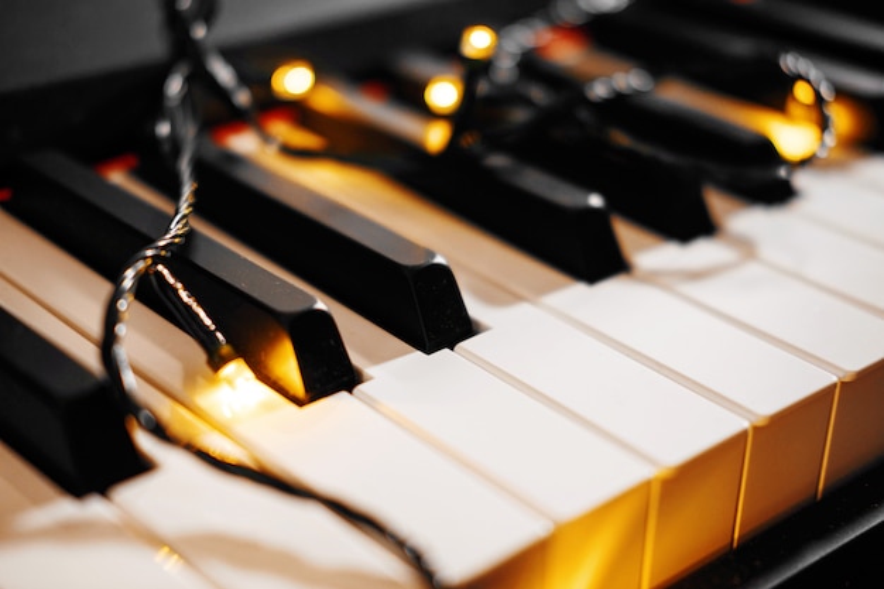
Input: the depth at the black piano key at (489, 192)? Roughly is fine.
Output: 38 cm.
